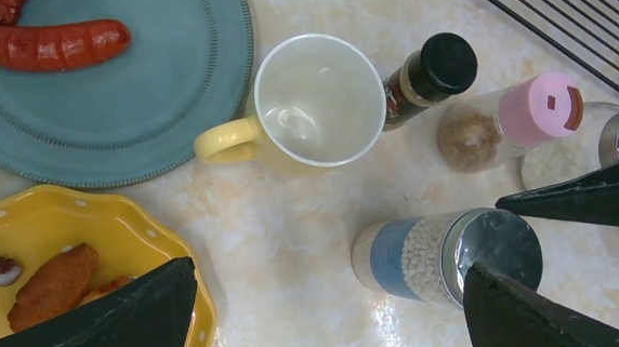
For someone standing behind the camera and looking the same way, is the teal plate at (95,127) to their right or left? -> left
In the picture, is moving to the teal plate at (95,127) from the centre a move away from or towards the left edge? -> towards
